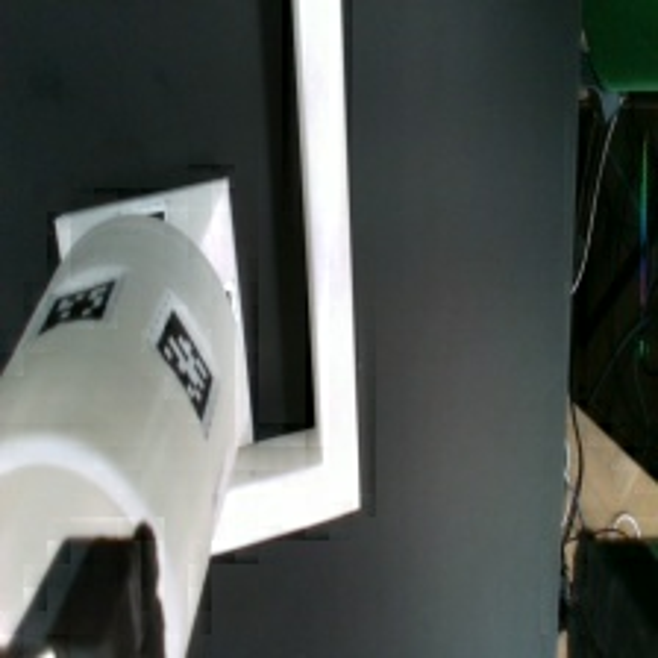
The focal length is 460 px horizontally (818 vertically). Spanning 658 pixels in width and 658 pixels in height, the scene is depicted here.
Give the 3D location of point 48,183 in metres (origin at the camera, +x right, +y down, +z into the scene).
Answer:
(-0.147, -0.041, 0.240)

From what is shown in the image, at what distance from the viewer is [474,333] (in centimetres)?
29.4

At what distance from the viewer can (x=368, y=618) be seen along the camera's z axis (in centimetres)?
31.0

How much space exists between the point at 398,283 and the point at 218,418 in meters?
0.139

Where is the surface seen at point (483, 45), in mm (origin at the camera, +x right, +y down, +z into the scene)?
(86, -90, 269)

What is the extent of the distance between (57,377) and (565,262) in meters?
0.283

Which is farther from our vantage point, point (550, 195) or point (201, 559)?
point (550, 195)

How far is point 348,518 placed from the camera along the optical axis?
0.971 feet

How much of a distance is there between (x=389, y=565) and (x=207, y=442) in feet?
0.595

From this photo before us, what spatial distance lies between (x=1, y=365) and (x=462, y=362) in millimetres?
263

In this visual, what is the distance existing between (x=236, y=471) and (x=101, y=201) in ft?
0.355

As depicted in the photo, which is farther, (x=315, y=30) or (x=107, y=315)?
(x=315, y=30)

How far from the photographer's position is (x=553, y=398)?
311mm

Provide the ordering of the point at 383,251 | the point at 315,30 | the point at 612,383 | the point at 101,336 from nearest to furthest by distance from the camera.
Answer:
the point at 101,336 → the point at 315,30 → the point at 383,251 → the point at 612,383

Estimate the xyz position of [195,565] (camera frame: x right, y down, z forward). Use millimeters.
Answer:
(-41, 41, 139)

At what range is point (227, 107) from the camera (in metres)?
0.250

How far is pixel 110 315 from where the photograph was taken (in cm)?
15.0

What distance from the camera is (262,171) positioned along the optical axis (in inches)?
10.13

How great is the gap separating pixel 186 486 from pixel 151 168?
0.141 m

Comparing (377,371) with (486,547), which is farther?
(486,547)

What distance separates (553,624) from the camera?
340 millimetres

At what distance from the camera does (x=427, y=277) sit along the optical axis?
0.929 feet

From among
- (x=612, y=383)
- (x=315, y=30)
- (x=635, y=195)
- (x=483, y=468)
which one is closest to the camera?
(x=315, y=30)
